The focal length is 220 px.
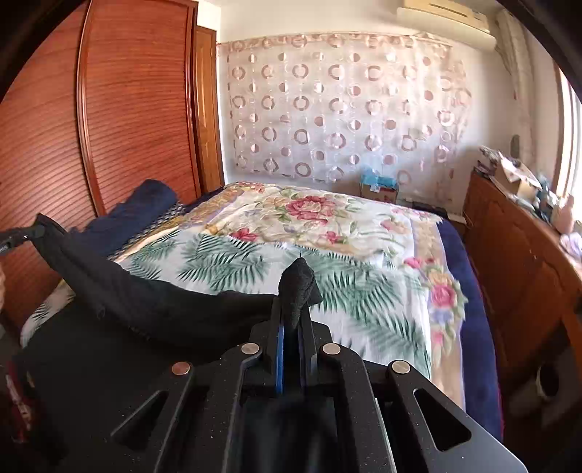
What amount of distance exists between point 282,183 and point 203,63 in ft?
4.964

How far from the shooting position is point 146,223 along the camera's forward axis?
0.373 meters

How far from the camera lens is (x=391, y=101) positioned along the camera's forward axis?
4.792ft

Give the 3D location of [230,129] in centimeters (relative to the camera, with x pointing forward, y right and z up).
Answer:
(205.9, -61.2, 122.7)

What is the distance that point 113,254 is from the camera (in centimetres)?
32.1

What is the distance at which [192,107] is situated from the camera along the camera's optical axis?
1071mm

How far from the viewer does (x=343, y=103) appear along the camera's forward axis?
1.613m

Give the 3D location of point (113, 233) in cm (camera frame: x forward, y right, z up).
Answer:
(32.8, -32.5, 2.8)

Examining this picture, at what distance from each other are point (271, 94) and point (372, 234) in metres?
1.651

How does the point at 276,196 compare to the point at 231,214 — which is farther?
the point at 276,196

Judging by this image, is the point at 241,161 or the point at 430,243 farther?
the point at 241,161

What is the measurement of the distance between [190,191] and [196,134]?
0.358m

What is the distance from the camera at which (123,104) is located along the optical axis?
65.2 cm

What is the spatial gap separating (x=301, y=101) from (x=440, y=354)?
6.711 ft

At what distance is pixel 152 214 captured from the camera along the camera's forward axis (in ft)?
1.265

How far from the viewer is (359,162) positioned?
184.5 cm

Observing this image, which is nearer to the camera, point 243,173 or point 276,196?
point 276,196

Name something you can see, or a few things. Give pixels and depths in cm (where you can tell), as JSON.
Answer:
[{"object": "black garment", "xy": [164, 306]}, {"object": "bed", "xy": [364, 233], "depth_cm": 97.2}]
